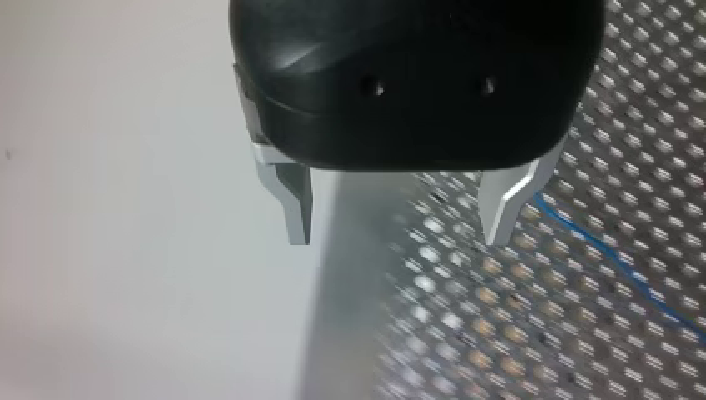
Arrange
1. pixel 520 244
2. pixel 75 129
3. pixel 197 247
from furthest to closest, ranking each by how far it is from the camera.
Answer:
1. pixel 75 129
2. pixel 197 247
3. pixel 520 244

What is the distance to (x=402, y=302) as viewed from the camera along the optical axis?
0.338 m

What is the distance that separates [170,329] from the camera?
1.150 feet

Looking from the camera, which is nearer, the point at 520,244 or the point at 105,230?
the point at 520,244

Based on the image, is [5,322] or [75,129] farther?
[75,129]

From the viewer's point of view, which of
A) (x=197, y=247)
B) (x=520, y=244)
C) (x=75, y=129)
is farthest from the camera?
(x=75, y=129)

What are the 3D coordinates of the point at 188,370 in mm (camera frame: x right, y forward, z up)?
(-115, 343, -105)

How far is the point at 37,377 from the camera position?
13.86 inches

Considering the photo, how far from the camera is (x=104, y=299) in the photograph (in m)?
0.360

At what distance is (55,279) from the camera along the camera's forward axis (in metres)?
0.366

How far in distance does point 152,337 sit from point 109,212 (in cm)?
9.8

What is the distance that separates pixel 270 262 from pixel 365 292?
0.070m

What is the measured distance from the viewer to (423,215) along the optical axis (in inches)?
13.72

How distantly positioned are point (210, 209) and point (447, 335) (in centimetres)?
18.7

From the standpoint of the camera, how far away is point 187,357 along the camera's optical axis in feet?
1.133

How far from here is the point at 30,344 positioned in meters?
0.357

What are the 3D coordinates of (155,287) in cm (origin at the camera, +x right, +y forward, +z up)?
(-14.3, 35.8, -5.0)

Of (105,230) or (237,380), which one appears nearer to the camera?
(237,380)

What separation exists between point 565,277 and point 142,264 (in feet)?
0.954

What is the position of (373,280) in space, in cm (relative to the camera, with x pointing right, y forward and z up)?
(1.0, 34.3, -4.4)

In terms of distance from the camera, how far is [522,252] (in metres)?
0.337

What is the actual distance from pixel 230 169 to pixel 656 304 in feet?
0.985

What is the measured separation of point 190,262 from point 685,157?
345 millimetres
